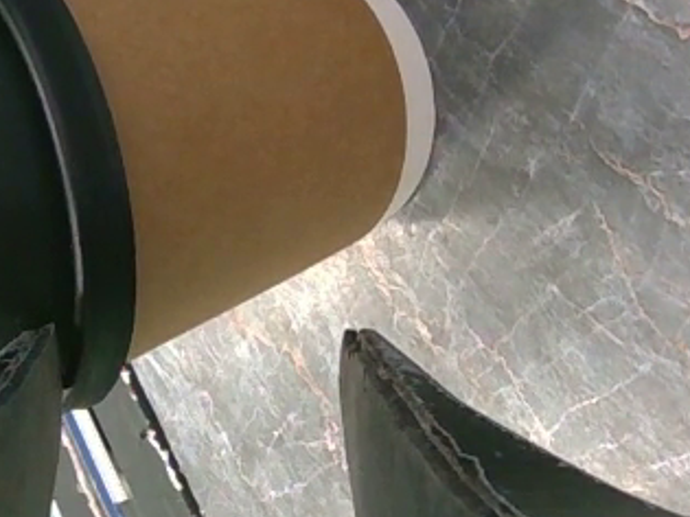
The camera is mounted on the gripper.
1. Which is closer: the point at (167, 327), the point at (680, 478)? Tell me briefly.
The point at (167, 327), by the look of it.
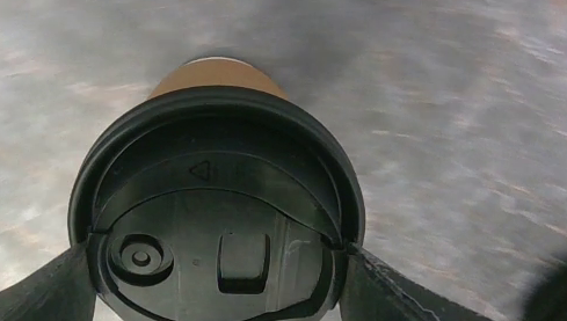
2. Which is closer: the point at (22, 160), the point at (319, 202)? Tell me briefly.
The point at (319, 202), by the look of it.
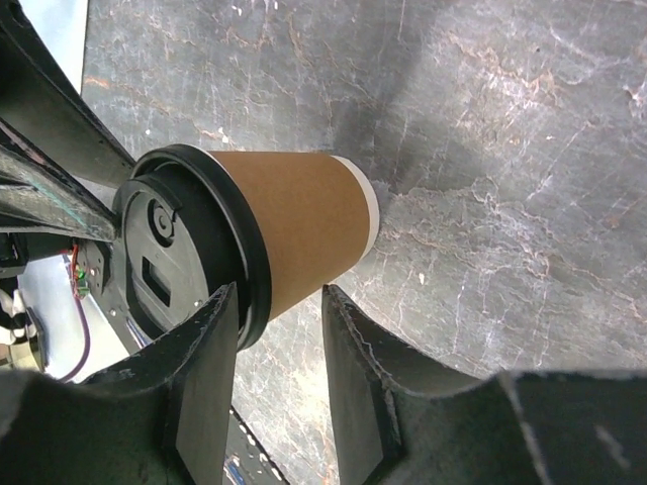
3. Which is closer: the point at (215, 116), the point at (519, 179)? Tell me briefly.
The point at (519, 179), by the look of it.
